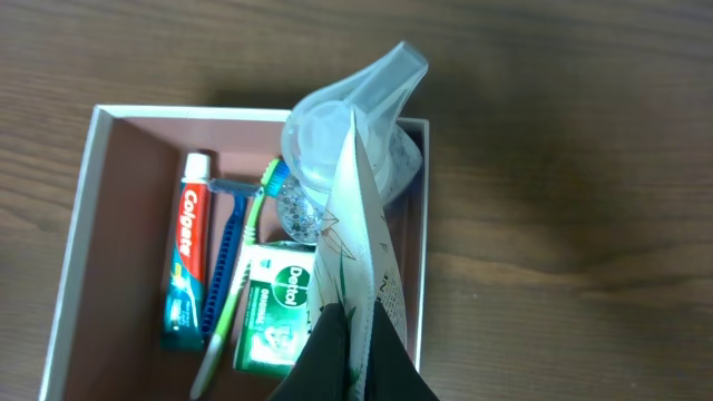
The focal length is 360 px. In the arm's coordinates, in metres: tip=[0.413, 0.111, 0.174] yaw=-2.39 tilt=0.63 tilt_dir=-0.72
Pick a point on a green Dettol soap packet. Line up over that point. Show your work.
Green Dettol soap packet: pixel (275, 323)
Going straight down, the gripper lands at: (370, 292)
Gap right in the picture ≈ -0.062 m
Gap up in the picture ≈ -0.019 m
Picture right, in the arm's axes = (cos(yaw), sin(yaw)) = (cos(-2.39), sin(-2.39)) = (-0.731, -0.683)
Picture up, in the arm's axes = (-sin(yaw), cos(yaw)) = (0.683, -0.731)
Move = gap right × picture right + gap up × picture up = -0.062 × (-0.731, -0.683) + (-0.019) × (0.683, -0.731) = (0.032, 0.056) m
Target = tip + move = (0.413, 0.111) + (0.032, 0.056) = (0.445, 0.167) m
Length of the move = √(0.032² + 0.056²) = 0.064 m
Lined up already (within 0.02 m)? 0.064 ≥ 0.02, so no
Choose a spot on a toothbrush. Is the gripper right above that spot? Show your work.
Toothbrush: pixel (241, 273)
Going straight down, the gripper lands at: (370, 292)
Gap right in the picture ≈ -0.096 m
Gap up in the picture ≈ 0.013 m
Picture right, in the arm's axes = (cos(yaw), sin(yaw)) = (cos(-2.39), sin(-2.39)) = (-0.731, -0.683)
Picture up, in the arm's axes = (-sin(yaw), cos(yaw)) = (0.683, -0.731)
Move = gap right × picture right + gap up × picture up = -0.096 × (-0.731, -0.683) + 0.013 × (0.683, -0.731) = (0.079, 0.056) m
Target = tip + move = (0.413, 0.111) + (0.079, 0.056) = (0.492, 0.167) m
Length of the move = √(0.079² + 0.056²) = 0.097 m
Lined up (within 0.02 m)? 0.097 ≥ 0.02, so no
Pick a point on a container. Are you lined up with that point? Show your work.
Container: pixel (107, 363)
Going straight down, the gripper lands at: (370, 292)
Gap right in the picture ≈ -0.164 m
Gap up in the picture ≈ -0.044 m
Picture right, in the arm's axes = (cos(yaw), sin(yaw)) = (cos(-2.39), sin(-2.39)) = (-0.731, -0.683)
Picture up, in the arm's axes = (-sin(yaw), cos(yaw)) = (0.683, -0.731)
Move = gap right × picture right + gap up × picture up = -0.164 × (-0.731, -0.683) + (-0.044) × (0.683, -0.731) = (0.090, 0.144) m
Target = tip + move = (0.413, 0.111) + (0.090, 0.144) = (0.503, 0.255) m
Length of the move = √(0.090² + 0.144²) = 0.170 m
Lined up (within 0.02 m)? 0.170 ≥ 0.02, so no
